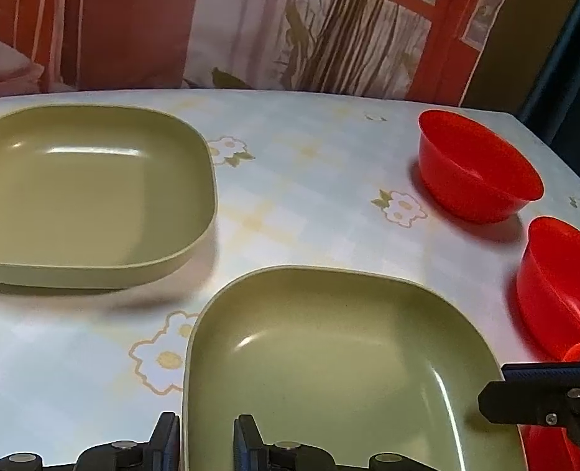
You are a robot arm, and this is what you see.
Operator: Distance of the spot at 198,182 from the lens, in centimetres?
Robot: 26.7
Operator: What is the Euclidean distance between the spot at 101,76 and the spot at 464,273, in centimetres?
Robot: 39.1
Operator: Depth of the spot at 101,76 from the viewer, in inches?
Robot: 17.4
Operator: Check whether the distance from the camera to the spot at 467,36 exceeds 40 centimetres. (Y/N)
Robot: Y
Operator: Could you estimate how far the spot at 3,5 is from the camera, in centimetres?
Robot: 33.5
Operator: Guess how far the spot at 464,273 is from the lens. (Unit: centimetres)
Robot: 31.0
